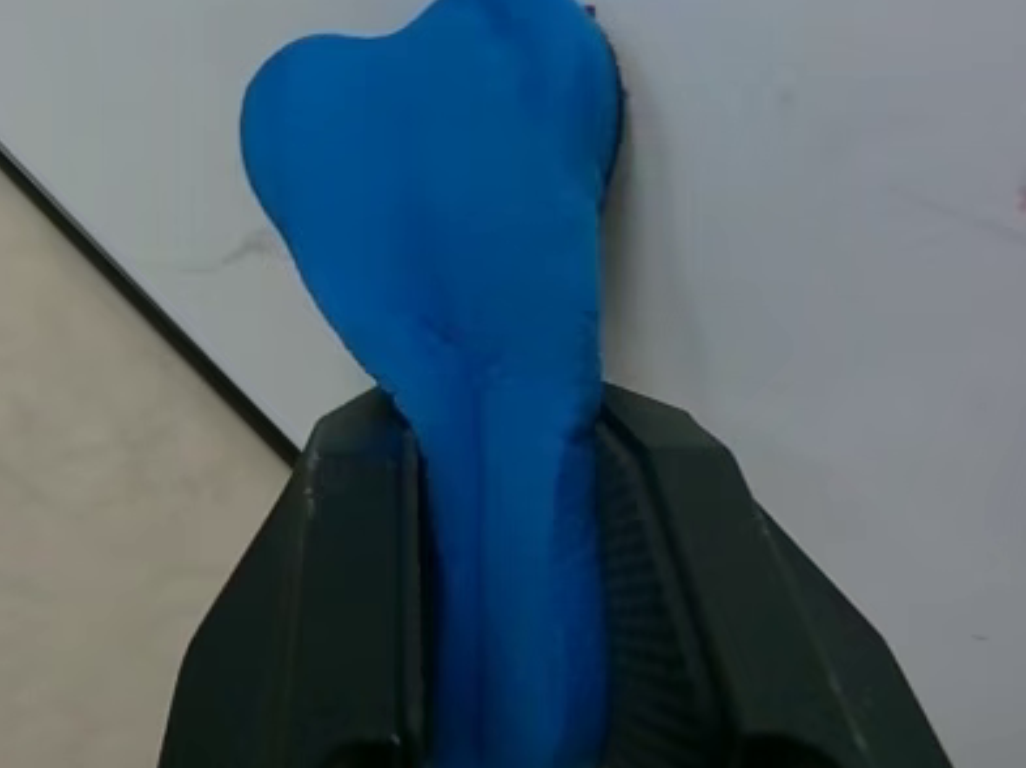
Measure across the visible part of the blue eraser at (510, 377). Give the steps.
True span ≈ 6.1 cm
Opposite edges: (404, 29), (608, 699)
Span in pixels = √((608 - 404)² + (699 - 29)²) = 700 px
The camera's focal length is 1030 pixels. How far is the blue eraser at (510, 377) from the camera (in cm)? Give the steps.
Distance from the camera = focal length · true span / span in pixels = 1030 · 6.1 / 700 = 9.0 cm
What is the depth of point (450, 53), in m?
0.09
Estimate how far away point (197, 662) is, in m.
0.07
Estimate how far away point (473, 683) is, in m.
0.08
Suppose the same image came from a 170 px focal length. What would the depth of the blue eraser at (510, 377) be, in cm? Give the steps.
Distance from the camera = focal length · true span / span in pixels = 170 · 6.1 / 700 = 1.5 cm
